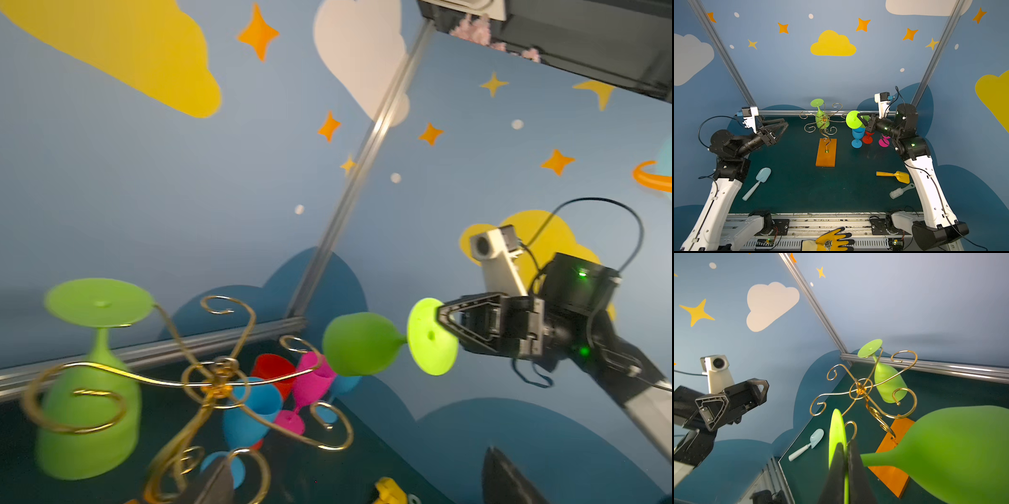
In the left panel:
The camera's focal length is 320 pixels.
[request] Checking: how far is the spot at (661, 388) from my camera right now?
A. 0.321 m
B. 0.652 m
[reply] A
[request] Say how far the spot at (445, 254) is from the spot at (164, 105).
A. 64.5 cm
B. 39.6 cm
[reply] A
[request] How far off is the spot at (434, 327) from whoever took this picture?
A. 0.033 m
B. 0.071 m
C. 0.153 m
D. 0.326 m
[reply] D
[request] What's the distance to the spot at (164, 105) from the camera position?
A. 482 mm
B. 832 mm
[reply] A
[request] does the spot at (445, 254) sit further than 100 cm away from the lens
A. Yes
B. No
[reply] B
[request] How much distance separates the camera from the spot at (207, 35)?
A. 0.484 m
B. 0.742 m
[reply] A
